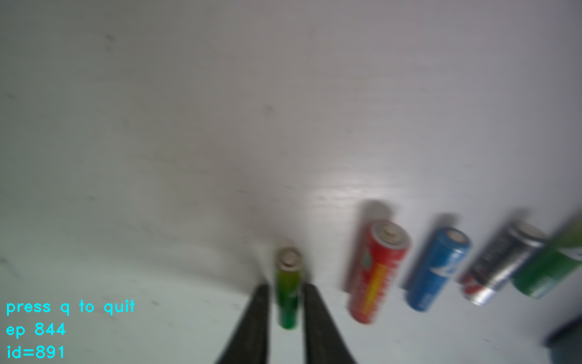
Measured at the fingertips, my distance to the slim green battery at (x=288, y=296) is 0.5 inches.
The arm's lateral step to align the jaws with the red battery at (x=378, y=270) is 1.3 inches to the right.
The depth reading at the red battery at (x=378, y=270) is 2.9 inches.
